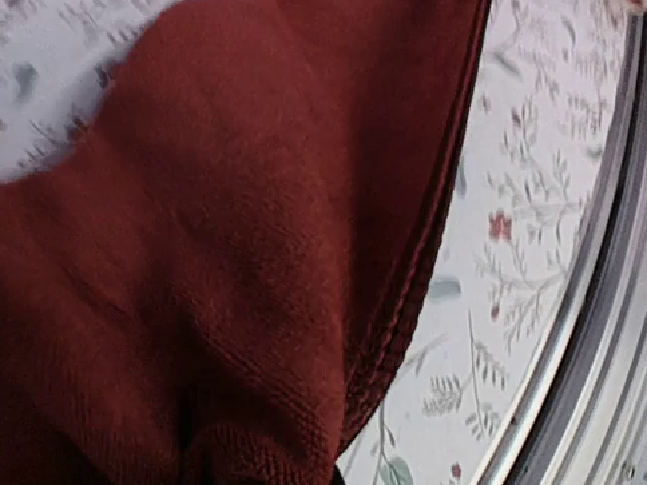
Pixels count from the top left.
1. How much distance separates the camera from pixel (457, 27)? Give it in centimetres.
~22.1 centimetres
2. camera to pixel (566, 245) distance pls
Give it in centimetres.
~26.1 centimetres
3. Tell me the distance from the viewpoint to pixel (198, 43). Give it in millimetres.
~192 millimetres
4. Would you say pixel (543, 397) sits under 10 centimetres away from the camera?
no
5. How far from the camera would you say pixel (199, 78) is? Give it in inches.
~7.3 inches
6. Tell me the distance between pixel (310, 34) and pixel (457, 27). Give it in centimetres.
~8.0 centimetres
